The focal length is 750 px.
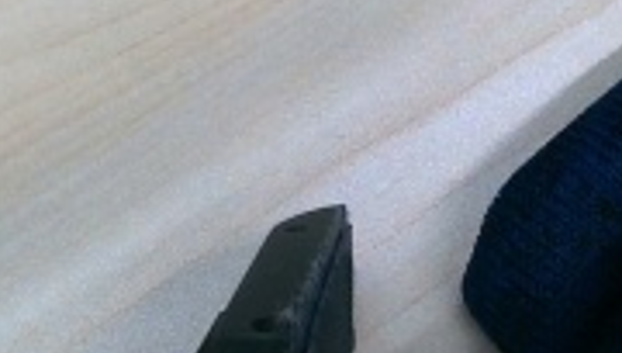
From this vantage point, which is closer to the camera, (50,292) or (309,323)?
(309,323)

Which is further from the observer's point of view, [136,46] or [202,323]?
[136,46]

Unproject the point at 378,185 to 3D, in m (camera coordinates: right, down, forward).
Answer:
(0.011, 0.001, 0.122)

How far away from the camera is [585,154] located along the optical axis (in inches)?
3.48

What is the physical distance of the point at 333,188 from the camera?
0.122m

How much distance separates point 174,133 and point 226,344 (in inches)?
2.48

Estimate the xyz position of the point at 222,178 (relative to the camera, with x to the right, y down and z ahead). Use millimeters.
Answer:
(-14, 0, 124)

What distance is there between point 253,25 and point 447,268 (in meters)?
0.055

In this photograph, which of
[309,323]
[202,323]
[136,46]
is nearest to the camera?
[309,323]

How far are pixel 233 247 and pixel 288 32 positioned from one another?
1.56 inches

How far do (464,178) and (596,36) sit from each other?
0.038 meters

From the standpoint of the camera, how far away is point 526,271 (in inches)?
3.44

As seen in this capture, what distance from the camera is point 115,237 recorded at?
0.400 feet

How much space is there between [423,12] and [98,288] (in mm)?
71

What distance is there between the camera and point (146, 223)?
122 millimetres

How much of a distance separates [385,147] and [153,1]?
49 millimetres

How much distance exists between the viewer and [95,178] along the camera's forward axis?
12.6 centimetres

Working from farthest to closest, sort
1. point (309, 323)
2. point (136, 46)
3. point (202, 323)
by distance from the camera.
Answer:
1. point (136, 46)
2. point (202, 323)
3. point (309, 323)

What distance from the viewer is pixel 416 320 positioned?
0.113 metres

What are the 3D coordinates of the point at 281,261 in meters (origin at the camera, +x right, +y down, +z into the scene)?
(-0.003, 0.010, 0.086)

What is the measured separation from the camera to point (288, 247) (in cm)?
8.9

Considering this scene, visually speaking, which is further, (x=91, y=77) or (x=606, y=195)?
(x=91, y=77)

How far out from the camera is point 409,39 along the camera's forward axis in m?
0.133
